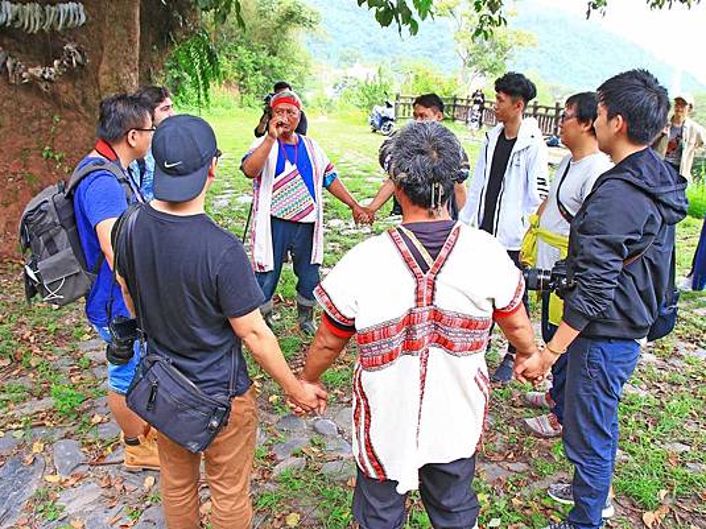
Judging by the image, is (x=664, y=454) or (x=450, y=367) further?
(x=664, y=454)

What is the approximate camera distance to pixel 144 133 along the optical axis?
289 centimetres

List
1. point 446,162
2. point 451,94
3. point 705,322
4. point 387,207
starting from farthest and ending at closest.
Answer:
point 451,94, point 387,207, point 705,322, point 446,162

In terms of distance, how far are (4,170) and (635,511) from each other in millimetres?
6068

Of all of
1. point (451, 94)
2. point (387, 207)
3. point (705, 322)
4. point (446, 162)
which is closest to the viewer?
point (446, 162)

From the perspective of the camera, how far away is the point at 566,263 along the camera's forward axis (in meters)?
2.56

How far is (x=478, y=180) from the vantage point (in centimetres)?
429

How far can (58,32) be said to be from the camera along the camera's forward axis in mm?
5700

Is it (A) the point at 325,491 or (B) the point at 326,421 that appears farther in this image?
(B) the point at 326,421

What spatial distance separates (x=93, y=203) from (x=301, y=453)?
1.76m

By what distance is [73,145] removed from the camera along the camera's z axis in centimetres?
604

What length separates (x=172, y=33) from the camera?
22.1 feet

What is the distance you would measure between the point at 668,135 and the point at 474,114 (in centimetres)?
1321

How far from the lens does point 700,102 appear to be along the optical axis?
112ft

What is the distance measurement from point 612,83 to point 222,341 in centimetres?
186

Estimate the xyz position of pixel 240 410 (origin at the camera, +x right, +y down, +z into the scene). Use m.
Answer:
(-0.44, 0.58, 2.34)

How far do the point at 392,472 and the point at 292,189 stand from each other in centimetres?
260

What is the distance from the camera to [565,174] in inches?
130

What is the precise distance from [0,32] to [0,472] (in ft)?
14.0

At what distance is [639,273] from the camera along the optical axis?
2415mm

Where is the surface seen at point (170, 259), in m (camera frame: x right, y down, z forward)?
(-0.61, -0.02, 2.00)

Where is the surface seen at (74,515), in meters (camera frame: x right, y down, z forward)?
(-1.35, 1.22, 2.88)

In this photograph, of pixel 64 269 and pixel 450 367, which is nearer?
pixel 450 367
